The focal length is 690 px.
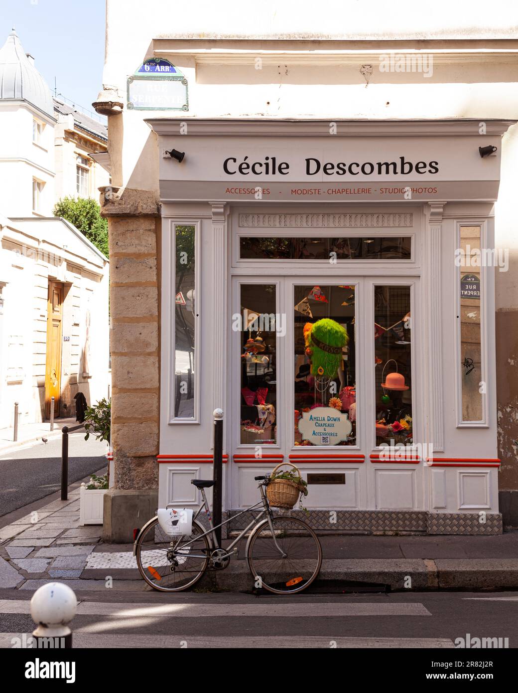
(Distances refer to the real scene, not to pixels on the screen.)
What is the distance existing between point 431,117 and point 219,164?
2.38m

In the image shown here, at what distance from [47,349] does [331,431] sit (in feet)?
64.3

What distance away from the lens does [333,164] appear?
24.5 feet

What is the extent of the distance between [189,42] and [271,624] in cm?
620

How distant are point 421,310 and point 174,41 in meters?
4.13

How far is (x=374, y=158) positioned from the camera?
293 inches

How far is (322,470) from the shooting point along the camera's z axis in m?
7.65

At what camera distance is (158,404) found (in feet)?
25.3

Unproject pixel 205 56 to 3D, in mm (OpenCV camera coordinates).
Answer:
(-610, -3306, 7879)

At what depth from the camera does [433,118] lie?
24.0 feet

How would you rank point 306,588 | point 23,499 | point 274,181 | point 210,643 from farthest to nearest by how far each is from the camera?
point 23,499
point 274,181
point 306,588
point 210,643

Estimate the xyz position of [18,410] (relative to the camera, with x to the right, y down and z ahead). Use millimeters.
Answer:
(-6737, 1790, 19344)

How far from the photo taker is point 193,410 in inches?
296

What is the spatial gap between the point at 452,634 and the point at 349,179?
4.67 m

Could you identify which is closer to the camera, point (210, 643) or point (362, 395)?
point (210, 643)

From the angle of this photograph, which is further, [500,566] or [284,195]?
[284,195]

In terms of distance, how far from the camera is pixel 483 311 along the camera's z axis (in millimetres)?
7535

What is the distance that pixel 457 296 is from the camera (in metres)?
7.55

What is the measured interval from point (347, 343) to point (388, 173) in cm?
191

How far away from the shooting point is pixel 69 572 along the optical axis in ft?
21.7

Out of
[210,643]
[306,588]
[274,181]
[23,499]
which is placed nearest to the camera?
[210,643]

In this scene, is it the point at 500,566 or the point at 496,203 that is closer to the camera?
the point at 500,566
